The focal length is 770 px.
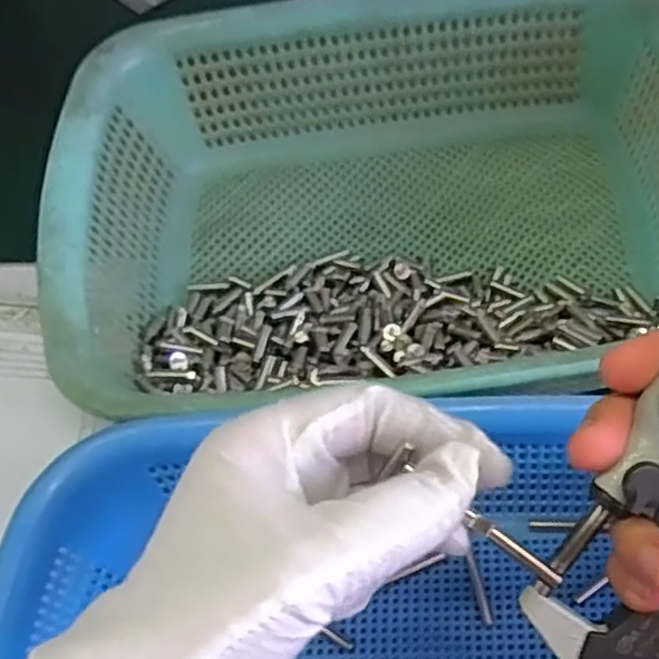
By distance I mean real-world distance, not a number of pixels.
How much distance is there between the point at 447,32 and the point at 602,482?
299mm

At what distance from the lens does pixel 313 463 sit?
0.21 meters

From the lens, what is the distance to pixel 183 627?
0.18 m

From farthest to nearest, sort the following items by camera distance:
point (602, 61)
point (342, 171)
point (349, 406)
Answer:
1. point (342, 171)
2. point (602, 61)
3. point (349, 406)

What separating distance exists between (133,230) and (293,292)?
85 mm

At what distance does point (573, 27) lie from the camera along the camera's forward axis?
1.358ft

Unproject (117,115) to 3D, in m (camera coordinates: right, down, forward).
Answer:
(-0.098, -0.099, 0.427)

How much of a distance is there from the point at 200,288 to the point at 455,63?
0.592ft

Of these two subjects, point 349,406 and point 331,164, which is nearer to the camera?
point 349,406

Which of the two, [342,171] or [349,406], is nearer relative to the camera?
[349,406]

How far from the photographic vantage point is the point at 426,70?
0.44m

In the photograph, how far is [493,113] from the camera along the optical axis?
0.45 metres

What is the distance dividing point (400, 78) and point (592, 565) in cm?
31.0

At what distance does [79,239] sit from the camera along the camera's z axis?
0.38m

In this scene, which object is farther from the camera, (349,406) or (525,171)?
(525,171)

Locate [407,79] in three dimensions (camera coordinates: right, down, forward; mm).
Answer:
(46, -130, 446)

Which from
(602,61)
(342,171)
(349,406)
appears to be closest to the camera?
(349,406)

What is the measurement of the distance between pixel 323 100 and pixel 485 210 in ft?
0.35

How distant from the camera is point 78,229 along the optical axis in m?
0.38

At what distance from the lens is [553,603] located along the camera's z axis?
0.20 meters

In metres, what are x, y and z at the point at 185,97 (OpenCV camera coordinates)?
(-0.069, -0.115, 0.449)

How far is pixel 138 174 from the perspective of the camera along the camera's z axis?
0.44 m

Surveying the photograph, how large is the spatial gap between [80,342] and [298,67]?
192 mm
